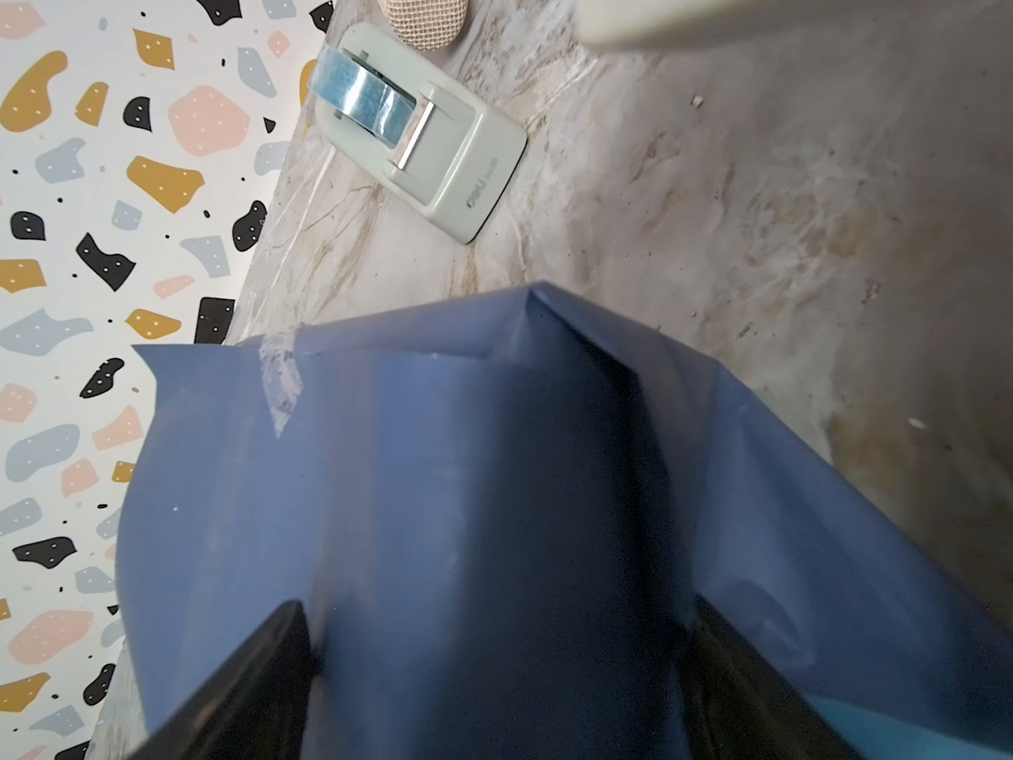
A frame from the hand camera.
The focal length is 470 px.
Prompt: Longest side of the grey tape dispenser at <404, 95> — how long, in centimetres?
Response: Estimated 10.0 cm.

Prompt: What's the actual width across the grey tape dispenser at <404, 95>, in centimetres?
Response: About 5.0 cm.

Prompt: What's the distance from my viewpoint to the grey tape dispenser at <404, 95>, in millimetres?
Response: I'd estimate 202 mm.

